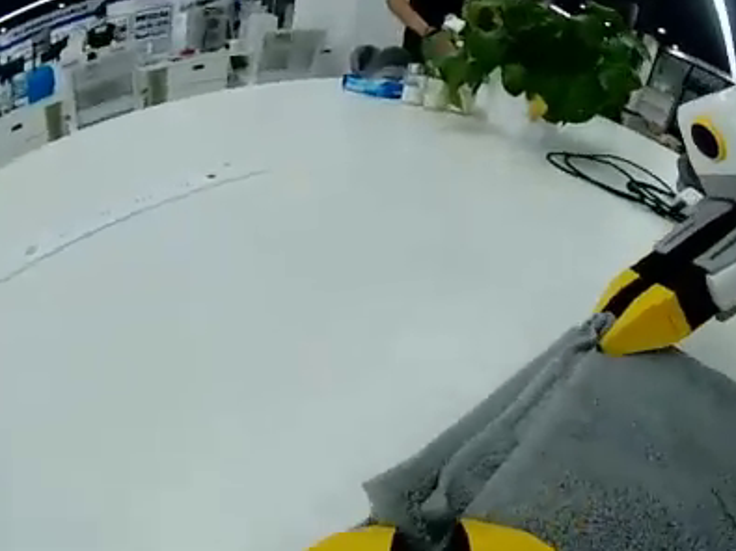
Q1. Pick the nearer of the spot at pixel (x=187, y=484) and the spot at pixel (x=237, y=395).
A1. The spot at pixel (x=187, y=484).

Q2. Pick the nearer of the spot at pixel (x=474, y=252) and the spot at pixel (x=669, y=47).
A2. The spot at pixel (x=474, y=252).

Q3. Pick the nearer of the spot at pixel (x=524, y=356) and the spot at pixel (x=464, y=403).
A3. The spot at pixel (x=464, y=403).

Q4. Where along the depth axis is the spot at pixel (x=625, y=192), counting from the camera?
A4. Approximately 47.7 centimeters.

Q5. So how far is the spot at pixel (x=625, y=192) from the spot at pixel (x=187, y=484)?
A5. Approximately 59.7 centimeters.

Q6. How far does the spot at pixel (x=669, y=47) sit from the spot at pixel (x=237, y=395)?
A6. Approximately 694.8 centimeters.

Q7. How far off is the spot at pixel (x=474, y=252) from the spot at pixel (x=464, y=403)?
A7. Approximately 14.3 centimeters.

